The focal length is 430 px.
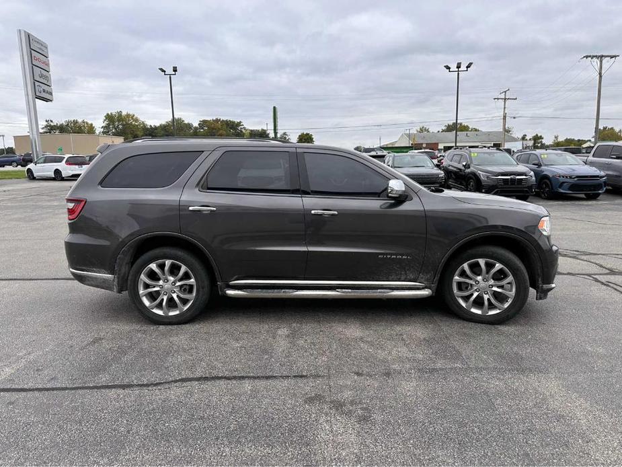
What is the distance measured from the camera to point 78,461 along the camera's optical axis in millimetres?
2330

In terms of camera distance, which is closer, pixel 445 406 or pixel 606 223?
pixel 445 406

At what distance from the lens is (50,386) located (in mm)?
3088

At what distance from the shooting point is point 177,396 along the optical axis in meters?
2.97

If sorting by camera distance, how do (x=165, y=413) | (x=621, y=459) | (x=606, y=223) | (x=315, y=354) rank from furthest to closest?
1. (x=606, y=223)
2. (x=315, y=354)
3. (x=165, y=413)
4. (x=621, y=459)

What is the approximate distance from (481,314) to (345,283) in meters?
1.38

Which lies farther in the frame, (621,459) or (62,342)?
(62,342)

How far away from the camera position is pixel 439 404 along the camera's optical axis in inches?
112

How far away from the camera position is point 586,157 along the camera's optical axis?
1838 cm

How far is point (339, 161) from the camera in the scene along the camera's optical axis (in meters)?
4.26

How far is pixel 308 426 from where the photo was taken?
8.64 feet

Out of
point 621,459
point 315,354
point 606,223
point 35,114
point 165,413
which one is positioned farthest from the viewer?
point 35,114

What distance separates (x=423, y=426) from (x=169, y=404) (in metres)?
1.66

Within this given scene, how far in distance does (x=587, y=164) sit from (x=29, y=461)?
19.2 meters

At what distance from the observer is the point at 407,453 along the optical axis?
2.38m

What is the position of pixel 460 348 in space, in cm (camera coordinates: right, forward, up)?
(129, 367, -99)

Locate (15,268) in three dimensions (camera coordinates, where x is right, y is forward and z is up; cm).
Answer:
(-442, 641, -52)

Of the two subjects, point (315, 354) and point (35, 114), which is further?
point (35, 114)

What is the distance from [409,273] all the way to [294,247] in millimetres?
1157

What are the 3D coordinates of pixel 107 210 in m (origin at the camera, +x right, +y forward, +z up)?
(-1.97, 4.14, 0.22)

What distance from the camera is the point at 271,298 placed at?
4.91 meters

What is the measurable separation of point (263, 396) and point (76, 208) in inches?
107

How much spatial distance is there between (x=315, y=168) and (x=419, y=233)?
1193 mm
